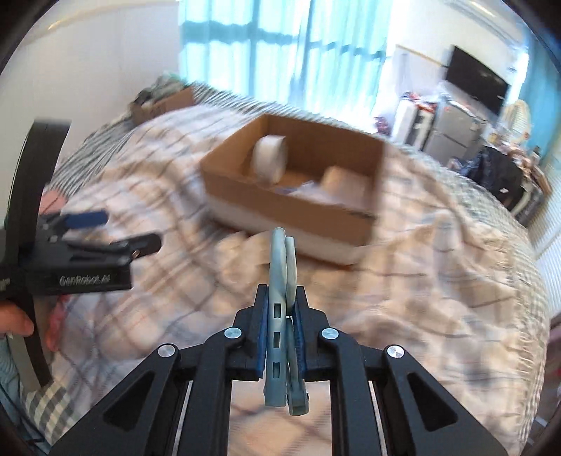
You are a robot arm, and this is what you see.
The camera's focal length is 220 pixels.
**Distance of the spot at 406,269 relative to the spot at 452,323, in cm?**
~10.2cm

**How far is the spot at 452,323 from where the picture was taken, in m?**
~0.171m

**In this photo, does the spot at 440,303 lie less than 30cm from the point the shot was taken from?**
Yep

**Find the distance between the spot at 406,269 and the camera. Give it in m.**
~0.255m

